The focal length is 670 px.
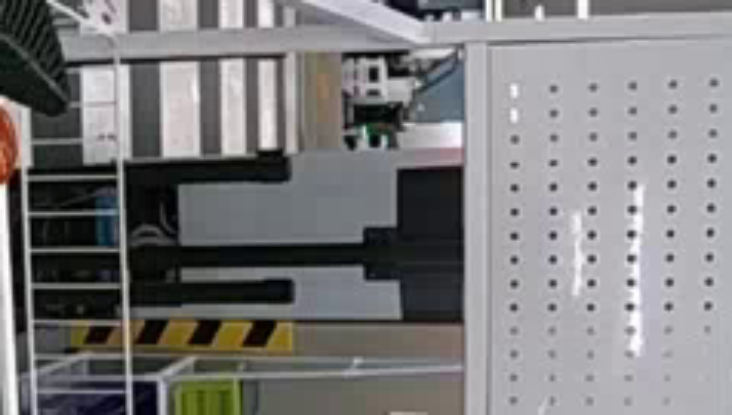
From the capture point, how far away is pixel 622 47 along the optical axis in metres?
0.44

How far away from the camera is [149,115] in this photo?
2.13 m

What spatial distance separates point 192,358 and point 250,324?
0.725ft

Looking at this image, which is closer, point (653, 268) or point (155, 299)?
point (653, 268)

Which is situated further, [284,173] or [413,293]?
[284,173]

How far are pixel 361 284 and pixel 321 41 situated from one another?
1.74 metres

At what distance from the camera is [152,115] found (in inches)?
83.99

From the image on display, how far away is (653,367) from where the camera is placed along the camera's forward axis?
443 millimetres

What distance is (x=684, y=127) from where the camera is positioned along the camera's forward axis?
0.44 metres

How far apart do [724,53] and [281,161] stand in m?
1.30

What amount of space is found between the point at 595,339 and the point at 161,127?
1.91 meters

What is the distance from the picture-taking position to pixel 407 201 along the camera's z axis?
1.45 m

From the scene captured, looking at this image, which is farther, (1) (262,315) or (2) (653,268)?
(1) (262,315)

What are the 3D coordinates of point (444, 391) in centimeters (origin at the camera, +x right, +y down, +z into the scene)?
(24.7, 58.9, 209.4)

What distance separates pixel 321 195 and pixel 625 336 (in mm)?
1775

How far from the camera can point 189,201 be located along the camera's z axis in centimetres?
223.2

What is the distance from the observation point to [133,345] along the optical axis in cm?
216.3

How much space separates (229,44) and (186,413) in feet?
5.32

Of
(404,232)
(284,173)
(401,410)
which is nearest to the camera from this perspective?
(404,232)

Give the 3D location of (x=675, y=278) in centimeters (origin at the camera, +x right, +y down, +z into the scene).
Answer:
(20.1, 4.7, 44.2)

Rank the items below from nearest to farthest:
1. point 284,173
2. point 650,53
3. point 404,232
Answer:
1. point 650,53
2. point 404,232
3. point 284,173

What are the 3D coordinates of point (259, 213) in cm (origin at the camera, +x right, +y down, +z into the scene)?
(-35.5, 2.3, 220.1)

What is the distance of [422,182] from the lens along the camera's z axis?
148.2cm
